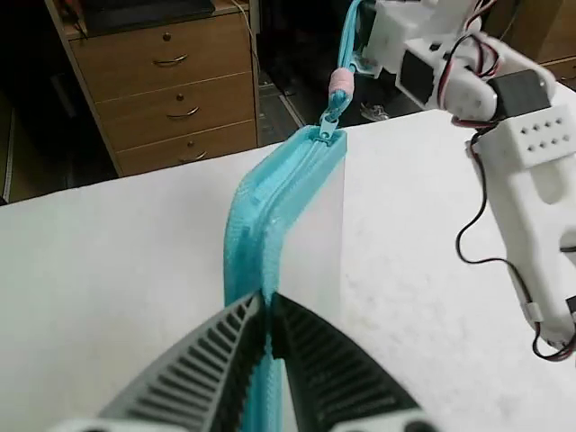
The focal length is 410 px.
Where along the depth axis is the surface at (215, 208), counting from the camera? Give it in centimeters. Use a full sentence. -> Measured from the camera, the surface at (215, 208) is 54.5 centimeters away.
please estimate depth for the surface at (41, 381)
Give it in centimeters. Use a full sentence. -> The z-distance from the camera to the surface at (41, 381) is 41.1 centimeters.
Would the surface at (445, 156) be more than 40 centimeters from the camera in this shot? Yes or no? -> Yes.
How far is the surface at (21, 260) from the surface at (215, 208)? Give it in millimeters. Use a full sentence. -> From the surface at (21, 260) to the surface at (215, 208) it is 251 millimeters.
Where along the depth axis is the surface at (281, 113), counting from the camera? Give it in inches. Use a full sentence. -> Looking through the camera, the surface at (281, 113) is about 79.0 inches away.
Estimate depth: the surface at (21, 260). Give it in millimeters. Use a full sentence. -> The surface at (21, 260) has a depth from the camera of 516 millimeters.
